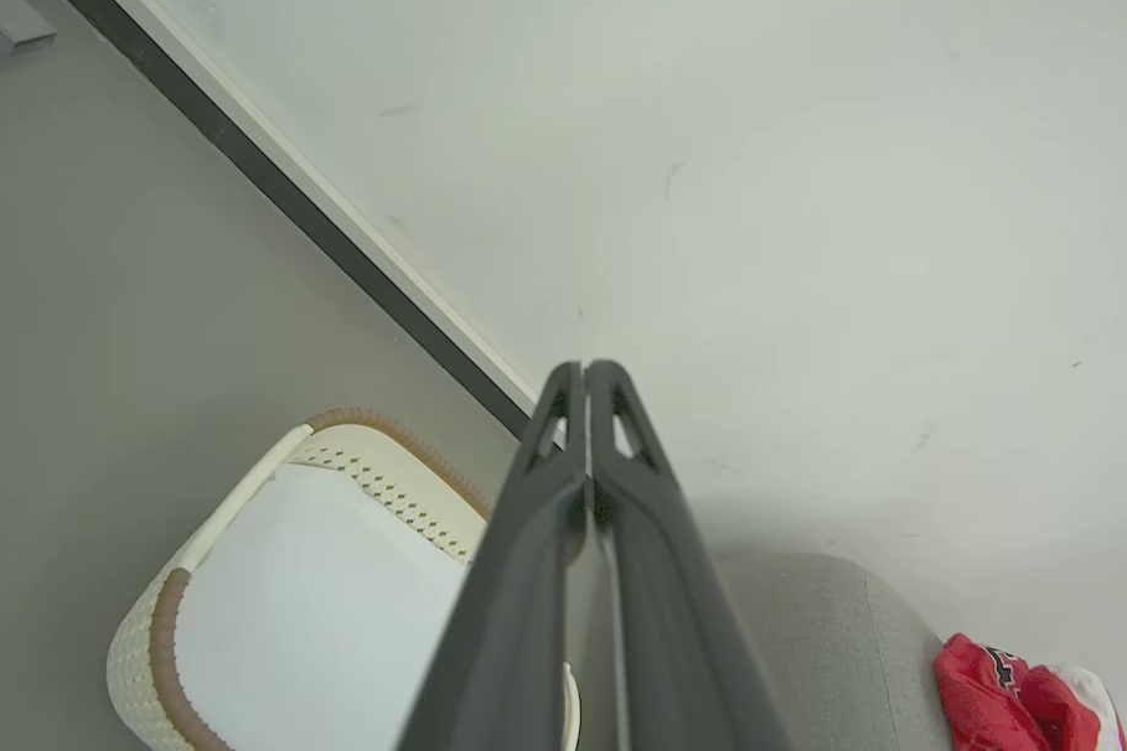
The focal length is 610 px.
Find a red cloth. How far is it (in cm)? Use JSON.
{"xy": [1022, 709], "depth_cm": 54.2}
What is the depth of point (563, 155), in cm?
59.1
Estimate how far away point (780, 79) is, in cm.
51.8
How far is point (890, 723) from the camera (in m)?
0.53
